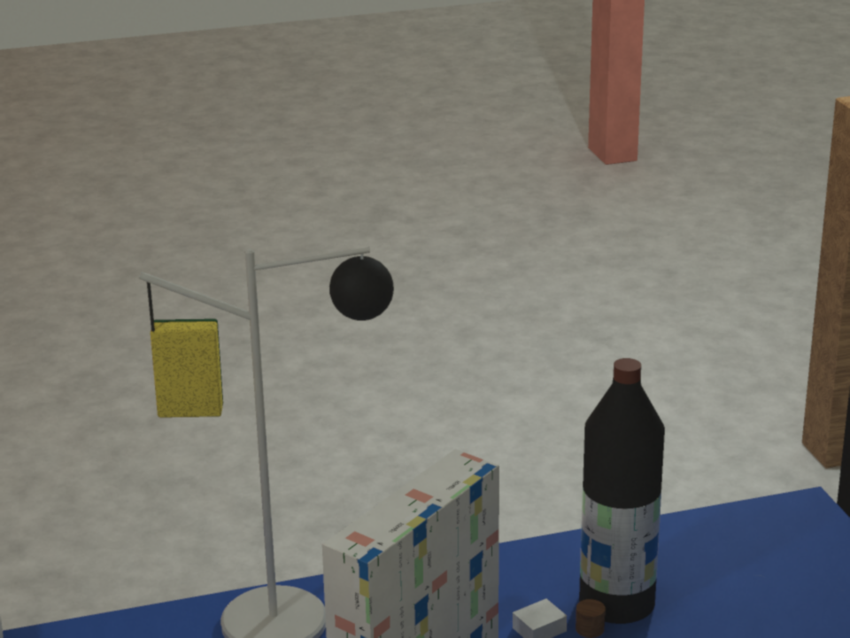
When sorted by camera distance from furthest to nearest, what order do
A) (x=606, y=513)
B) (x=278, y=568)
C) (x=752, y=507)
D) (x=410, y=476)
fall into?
(x=410, y=476) → (x=278, y=568) → (x=752, y=507) → (x=606, y=513)

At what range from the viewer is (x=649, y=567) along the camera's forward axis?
1935mm

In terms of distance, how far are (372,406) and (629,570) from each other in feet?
5.77

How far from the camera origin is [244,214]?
14.991 feet

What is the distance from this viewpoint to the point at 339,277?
174.7 cm

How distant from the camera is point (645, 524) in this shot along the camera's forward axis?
1.90m

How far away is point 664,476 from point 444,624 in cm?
171.6

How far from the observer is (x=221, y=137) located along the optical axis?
5086 millimetres

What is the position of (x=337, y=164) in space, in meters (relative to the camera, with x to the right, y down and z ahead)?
(-0.248, -0.439, 4.883)

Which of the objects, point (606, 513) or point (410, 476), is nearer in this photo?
point (606, 513)

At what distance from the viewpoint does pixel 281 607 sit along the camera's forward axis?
1.97m

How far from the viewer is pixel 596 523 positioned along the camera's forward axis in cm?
190.8

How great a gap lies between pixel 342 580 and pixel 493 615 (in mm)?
253

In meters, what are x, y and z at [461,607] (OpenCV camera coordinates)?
(0.037, 0.293, 1.746)

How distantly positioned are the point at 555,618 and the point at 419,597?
1.002 feet

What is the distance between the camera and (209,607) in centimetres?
199.3

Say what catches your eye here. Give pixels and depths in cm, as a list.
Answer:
- ball [361,288]: 173.7 cm
- bottle [622,499]: 187.9 cm

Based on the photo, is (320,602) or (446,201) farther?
(446,201)
